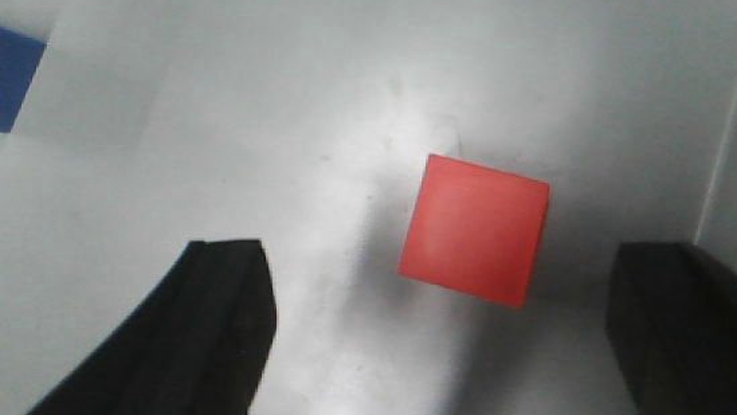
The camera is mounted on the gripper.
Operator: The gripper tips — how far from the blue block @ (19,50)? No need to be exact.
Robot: approximately 21 centimetres
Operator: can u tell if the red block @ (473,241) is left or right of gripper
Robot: right
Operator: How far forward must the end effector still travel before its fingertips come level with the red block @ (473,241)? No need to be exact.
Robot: approximately 5 centimetres
